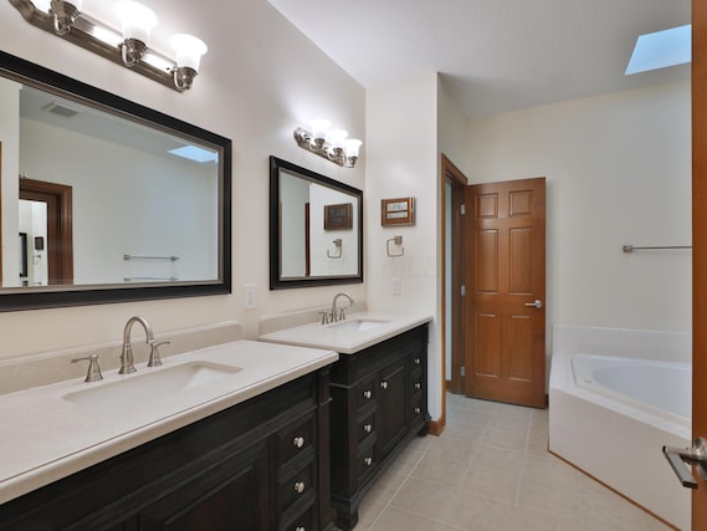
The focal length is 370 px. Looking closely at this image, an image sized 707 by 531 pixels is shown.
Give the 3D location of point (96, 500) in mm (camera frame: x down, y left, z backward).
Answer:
(501, 547, -805)

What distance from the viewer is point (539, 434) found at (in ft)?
8.72

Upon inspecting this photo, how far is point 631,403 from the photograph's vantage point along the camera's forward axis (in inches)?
80.6

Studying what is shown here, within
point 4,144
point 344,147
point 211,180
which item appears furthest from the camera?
point 344,147

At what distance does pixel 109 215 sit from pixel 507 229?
9.65 ft

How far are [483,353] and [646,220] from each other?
1.73 meters

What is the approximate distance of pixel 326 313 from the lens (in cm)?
234

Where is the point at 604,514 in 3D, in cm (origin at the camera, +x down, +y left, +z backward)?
(123, -125, -180)

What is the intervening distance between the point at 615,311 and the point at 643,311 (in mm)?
186

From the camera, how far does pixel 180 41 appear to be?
1.47 meters

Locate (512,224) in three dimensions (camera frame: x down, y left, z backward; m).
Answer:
(-0.36, -1.41, -3.23)

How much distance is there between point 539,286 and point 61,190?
3201mm

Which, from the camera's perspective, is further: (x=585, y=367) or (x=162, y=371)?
(x=585, y=367)

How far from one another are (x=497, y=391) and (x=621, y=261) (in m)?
1.52

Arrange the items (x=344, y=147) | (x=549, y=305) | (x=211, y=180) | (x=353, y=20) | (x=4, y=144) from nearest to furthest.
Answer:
(x=4, y=144)
(x=211, y=180)
(x=353, y=20)
(x=344, y=147)
(x=549, y=305)

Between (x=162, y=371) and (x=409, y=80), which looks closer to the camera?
(x=162, y=371)

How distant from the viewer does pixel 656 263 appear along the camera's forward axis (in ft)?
9.62

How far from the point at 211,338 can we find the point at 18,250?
736 millimetres

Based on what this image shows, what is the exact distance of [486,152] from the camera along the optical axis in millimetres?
3570

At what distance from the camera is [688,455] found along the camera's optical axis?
2.22 feet

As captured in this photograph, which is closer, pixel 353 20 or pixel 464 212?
pixel 353 20

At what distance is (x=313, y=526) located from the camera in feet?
4.84

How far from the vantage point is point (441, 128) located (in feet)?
9.27
